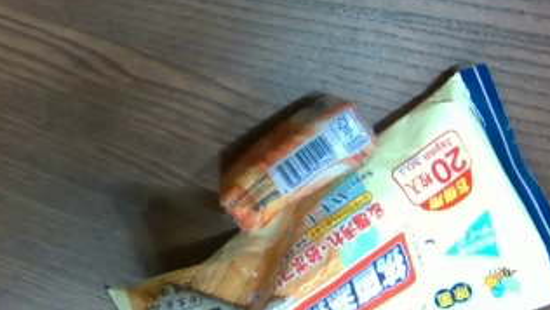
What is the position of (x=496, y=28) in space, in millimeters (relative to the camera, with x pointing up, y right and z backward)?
(64, 111, -312)

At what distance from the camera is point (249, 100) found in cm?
30.4

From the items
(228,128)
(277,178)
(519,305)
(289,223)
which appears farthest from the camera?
(519,305)

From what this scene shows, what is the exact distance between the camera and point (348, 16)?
30.3 cm

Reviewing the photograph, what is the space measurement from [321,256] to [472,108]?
107mm

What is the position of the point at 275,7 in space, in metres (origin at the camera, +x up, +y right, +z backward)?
(0.076, -0.001, -0.298)

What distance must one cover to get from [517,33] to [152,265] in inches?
8.99

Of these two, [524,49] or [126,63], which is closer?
[126,63]

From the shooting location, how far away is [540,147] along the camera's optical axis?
12.79 inches

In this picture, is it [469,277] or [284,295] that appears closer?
[284,295]

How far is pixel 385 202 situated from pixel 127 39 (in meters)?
0.155

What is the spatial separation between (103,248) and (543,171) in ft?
0.796

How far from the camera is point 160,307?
0.261 meters

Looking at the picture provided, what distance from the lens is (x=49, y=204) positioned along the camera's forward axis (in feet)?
0.992

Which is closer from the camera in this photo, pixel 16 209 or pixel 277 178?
pixel 277 178

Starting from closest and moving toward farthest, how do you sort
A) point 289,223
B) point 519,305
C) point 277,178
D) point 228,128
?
1. point 277,178
2. point 289,223
3. point 228,128
4. point 519,305

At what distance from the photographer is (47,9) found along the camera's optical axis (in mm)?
285

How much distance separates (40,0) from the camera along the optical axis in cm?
28.4

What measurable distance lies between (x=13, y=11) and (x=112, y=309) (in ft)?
0.576

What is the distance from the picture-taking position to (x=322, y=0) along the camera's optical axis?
0.300m

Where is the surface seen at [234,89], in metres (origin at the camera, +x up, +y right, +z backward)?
(0.035, -0.023, -0.303)

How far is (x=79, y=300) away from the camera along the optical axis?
1.029 feet

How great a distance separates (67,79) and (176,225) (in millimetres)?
100
